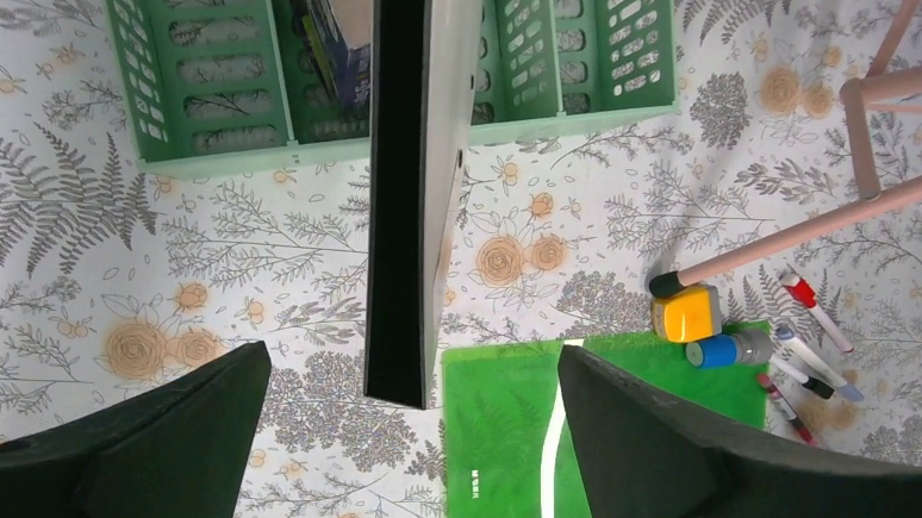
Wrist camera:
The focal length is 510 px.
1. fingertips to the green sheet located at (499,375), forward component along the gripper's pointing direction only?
About 13.9 centimetres
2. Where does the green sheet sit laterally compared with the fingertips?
6.9 centimetres right
